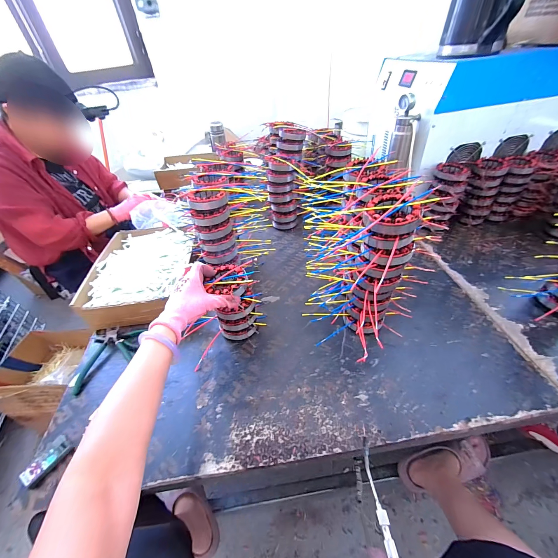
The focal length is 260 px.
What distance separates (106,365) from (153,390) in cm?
31.3

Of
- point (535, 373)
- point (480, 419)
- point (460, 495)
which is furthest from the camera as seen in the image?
point (460, 495)

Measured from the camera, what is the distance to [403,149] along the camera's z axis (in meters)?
0.782

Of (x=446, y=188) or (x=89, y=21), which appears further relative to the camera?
(x=89, y=21)

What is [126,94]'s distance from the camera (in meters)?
1.564

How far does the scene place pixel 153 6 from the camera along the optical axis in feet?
4.395

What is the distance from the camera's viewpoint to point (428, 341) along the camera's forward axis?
21.60 inches

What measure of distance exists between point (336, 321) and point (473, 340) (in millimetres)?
280

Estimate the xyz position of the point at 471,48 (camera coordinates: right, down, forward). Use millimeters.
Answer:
(483, -579, 654)

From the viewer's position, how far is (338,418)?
1.479 ft

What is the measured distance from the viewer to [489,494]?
0.771 metres

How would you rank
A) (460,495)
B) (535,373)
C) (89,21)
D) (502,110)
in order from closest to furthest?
(535,373)
(460,495)
(502,110)
(89,21)

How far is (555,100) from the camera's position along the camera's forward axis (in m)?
0.720

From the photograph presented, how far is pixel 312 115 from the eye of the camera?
1.503m

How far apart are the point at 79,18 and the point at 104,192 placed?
0.933 m

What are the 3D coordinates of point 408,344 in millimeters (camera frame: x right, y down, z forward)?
(272, 137, 547)

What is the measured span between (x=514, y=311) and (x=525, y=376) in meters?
0.171

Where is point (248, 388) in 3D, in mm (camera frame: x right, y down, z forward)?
(-59, 212, 504)

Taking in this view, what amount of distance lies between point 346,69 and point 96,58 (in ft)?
4.221

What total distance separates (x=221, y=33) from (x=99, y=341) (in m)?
1.787

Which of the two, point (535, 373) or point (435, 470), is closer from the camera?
point (535, 373)

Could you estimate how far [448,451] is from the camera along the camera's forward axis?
66.2cm

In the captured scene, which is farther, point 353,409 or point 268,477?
point 268,477
